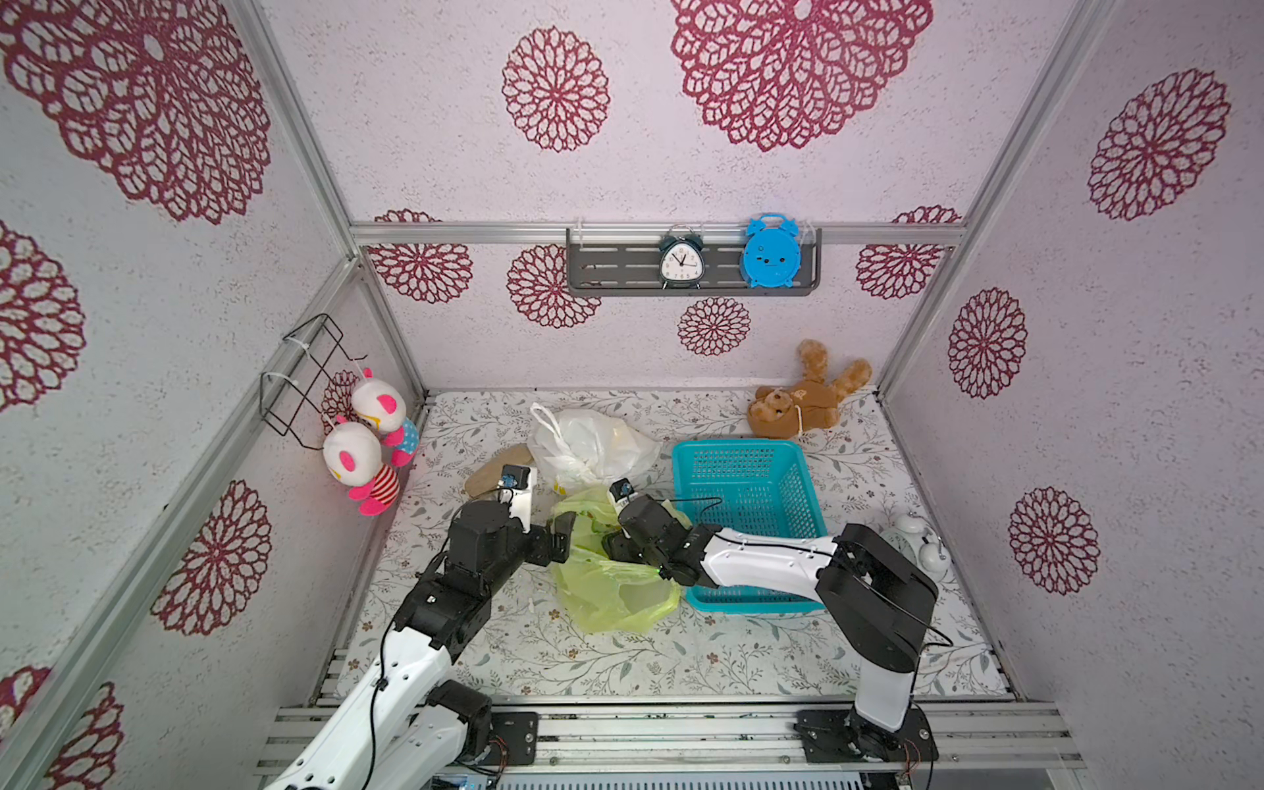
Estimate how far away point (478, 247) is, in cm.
98.7
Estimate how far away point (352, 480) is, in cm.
86.3
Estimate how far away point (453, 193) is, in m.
0.905
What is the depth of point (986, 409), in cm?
93.9
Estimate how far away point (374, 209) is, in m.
0.925
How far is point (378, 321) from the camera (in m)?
1.073
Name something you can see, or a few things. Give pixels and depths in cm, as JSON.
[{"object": "brown teddy bear", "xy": [775, 415], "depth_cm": 107.5}, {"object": "black wire rack", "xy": [295, 388], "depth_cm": 76.9}, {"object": "dark green alarm clock", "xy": [681, 259], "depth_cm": 91.5}, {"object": "blue alarm clock", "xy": [771, 251], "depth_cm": 91.7}]
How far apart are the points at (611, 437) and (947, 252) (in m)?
0.774
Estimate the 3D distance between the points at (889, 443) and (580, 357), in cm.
75.7
